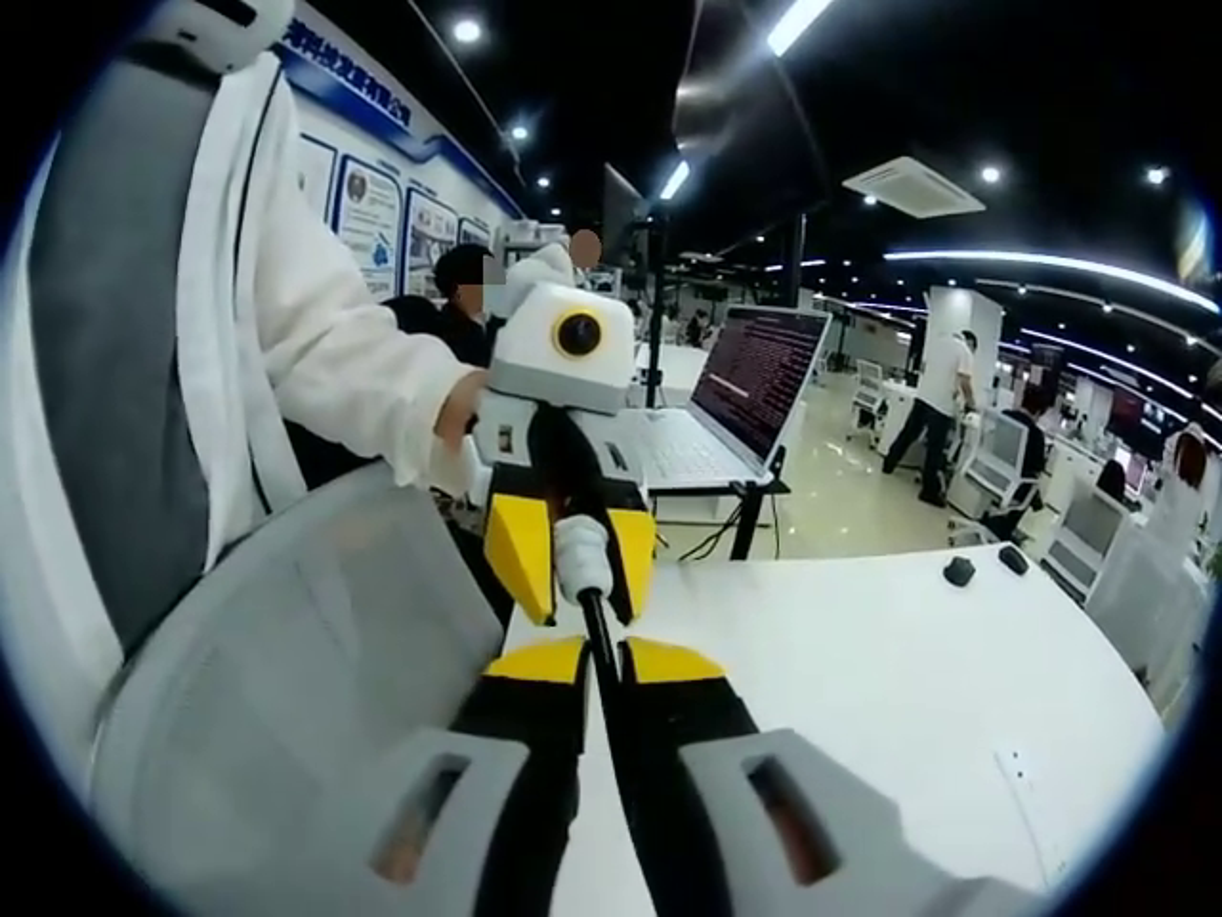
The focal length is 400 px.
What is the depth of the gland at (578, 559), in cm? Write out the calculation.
Physical span ≈ 1.8 cm
Opposite edges: (554, 562), (607, 556)
Apparent span = √((607 - 554)² + (562 - 556)²) = 53 px
Depth = focal length × physical span / apparent span = 400 × 1.8 / 53 = 13.6 cm
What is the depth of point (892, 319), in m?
4.460
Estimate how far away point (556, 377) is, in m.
0.209
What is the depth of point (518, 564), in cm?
13.0
